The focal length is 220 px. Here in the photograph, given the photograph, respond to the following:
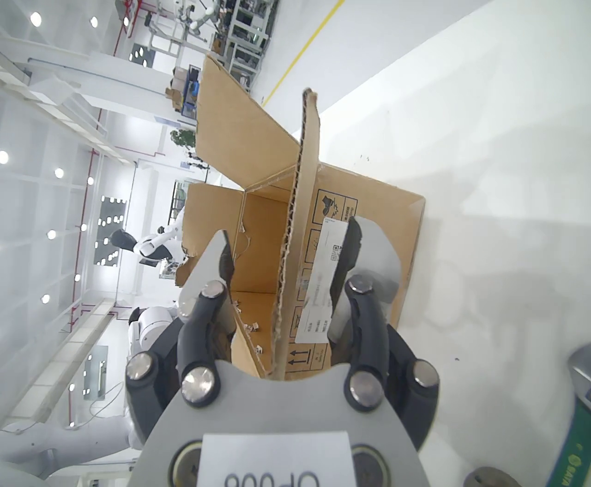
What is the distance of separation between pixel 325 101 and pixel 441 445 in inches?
80.89

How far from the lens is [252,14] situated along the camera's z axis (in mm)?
3796

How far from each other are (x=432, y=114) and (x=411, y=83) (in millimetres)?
70

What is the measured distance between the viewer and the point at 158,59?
5.346m

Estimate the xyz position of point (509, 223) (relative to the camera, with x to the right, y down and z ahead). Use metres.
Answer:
(0.195, -0.012, 0.180)

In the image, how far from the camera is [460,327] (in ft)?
0.674

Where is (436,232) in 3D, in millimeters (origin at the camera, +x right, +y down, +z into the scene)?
(166, -5, 241)

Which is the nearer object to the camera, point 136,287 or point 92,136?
point 92,136

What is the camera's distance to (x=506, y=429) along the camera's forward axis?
0.511ft

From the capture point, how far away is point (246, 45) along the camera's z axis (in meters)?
4.020

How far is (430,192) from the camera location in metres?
0.253

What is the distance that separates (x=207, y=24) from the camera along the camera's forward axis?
413.4 centimetres

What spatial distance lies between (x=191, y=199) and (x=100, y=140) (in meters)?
8.385

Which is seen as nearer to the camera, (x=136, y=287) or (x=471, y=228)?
(x=471, y=228)

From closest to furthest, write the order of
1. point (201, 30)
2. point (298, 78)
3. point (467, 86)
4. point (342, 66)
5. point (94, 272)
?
point (467, 86)
point (342, 66)
point (298, 78)
point (201, 30)
point (94, 272)

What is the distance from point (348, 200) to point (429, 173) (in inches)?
5.62

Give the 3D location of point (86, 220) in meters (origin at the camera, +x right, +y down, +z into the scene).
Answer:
(-6.528, -0.533, 7.002)

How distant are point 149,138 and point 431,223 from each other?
8.520 m

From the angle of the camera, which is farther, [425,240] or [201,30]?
[201,30]

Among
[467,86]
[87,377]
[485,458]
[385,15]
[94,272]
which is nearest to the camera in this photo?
[485,458]

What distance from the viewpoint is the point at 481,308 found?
0.627ft

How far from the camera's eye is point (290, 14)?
9.711 ft

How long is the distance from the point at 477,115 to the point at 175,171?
327.83 inches
